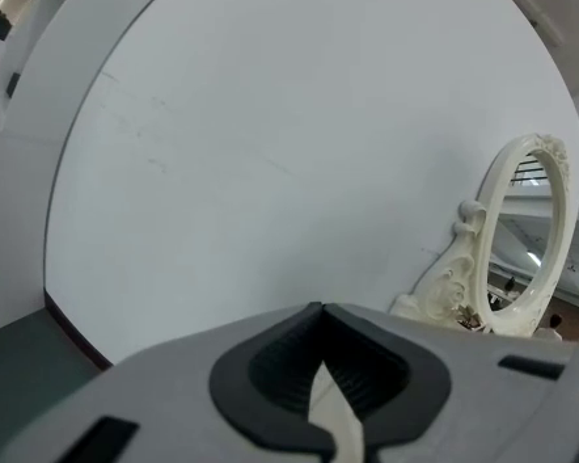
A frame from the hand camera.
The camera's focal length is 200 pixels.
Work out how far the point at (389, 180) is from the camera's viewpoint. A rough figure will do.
0.40m
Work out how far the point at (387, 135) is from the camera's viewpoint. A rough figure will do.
0.39m
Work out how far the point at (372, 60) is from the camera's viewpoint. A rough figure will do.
0.35m
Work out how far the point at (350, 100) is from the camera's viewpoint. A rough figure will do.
0.38m
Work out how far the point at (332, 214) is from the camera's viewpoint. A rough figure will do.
0.43m
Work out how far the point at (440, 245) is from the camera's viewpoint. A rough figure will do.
0.42m
